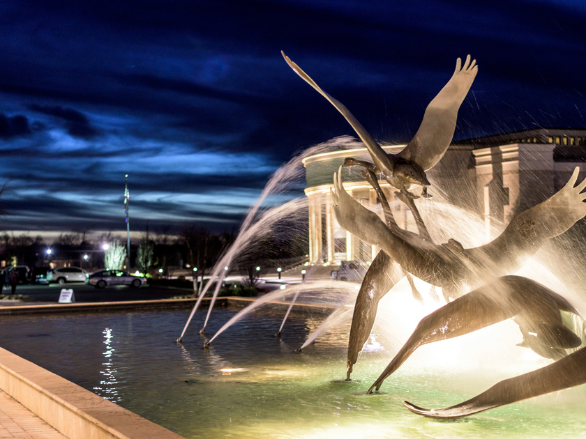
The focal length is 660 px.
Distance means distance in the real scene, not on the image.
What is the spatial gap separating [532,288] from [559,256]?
86.6 feet

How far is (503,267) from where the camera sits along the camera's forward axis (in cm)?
723

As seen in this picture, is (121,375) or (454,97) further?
(121,375)

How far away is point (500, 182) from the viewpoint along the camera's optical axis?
45.4 meters

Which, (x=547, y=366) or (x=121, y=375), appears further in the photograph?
(x=121, y=375)

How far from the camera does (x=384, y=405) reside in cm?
783

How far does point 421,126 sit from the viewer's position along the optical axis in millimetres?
7962

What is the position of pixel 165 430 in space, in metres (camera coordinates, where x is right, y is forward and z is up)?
(-1.00, 5.31, -1.67)

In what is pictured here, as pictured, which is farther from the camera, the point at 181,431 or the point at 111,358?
the point at 111,358

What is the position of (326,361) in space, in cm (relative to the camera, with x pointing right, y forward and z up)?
(57, 1142, -244)

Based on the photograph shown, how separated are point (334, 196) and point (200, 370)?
4616 mm

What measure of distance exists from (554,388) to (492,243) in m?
1.85

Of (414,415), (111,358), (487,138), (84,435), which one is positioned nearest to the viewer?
(84,435)

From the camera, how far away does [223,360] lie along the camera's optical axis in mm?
11691

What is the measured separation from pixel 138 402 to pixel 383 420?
3.13 meters

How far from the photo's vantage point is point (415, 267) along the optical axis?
7.39 meters

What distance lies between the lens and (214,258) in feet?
162

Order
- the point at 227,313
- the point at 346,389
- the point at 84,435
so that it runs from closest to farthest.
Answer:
the point at 84,435, the point at 346,389, the point at 227,313

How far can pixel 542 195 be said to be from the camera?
43055 millimetres

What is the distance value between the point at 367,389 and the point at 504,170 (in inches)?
1535

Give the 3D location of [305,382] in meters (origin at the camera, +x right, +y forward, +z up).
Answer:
(0.18, 9.47, -2.32)

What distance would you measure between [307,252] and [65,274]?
76.8 ft

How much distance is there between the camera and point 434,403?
7.97 metres
